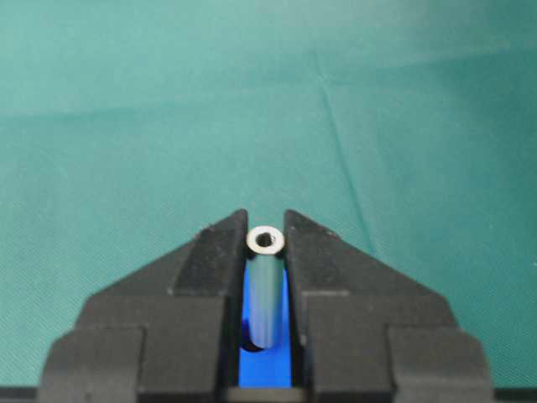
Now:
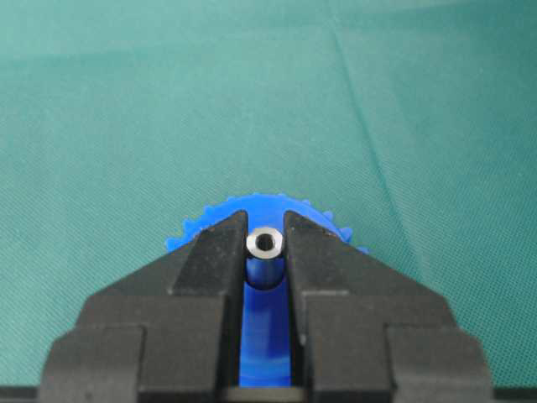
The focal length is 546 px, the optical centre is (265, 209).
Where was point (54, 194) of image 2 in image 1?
[67, 247]
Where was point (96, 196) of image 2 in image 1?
[106, 249]
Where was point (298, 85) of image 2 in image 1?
[289, 140]
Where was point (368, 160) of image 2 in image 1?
[353, 214]
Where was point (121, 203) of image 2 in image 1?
[128, 255]
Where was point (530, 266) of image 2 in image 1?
[498, 314]
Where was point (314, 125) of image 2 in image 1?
[303, 180]
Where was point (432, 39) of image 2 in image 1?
[414, 95]
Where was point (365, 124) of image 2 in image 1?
[350, 179]
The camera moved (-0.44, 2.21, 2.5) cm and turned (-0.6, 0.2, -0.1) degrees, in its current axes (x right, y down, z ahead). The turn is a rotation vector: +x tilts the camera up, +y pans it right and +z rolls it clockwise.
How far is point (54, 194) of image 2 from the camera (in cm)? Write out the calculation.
Same point in image 1: (67, 247)
Lens distortion: small
Without the rotation = (67, 247) rotated by (0.6, -0.2, 0.1) degrees = (65, 241)
Shift in y = 241 - 194 = 47 px
Pixels from centre = 241 - 209 = 32 px
Depth = (focal length * move down - pixels from centre * move ahead) / shift = (546 * 2.21 - 32 * 2.5) / 47 = (1206.66 - 80) / 47 = 1126.66 / 47 = 24.0 cm
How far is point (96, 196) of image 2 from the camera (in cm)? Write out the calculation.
Same point in image 1: (106, 249)
Lens distortion: small
Without the rotation = (106, 249) rotated by (0.6, -0.2, 0.1) degrees = (104, 243)
Shift in y = 243 - 196 = 47 px
Pixels from centre = 243 - 209 = 34 px
Depth = (focal length * move down - pixels from centre * move ahead) / shift = (546 * 2.21 - 34 * 2.5) / 47 = (1206.66 - 85) / 47 = 1121.66 / 47 = 23.9 cm
